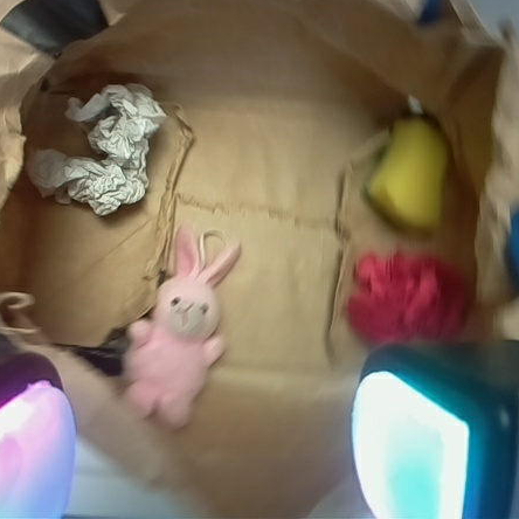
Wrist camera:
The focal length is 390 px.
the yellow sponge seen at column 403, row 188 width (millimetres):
37
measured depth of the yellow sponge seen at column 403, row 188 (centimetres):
21.7
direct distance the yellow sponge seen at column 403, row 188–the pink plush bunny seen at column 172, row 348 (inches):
6.2
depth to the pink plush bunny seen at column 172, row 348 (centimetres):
19.7
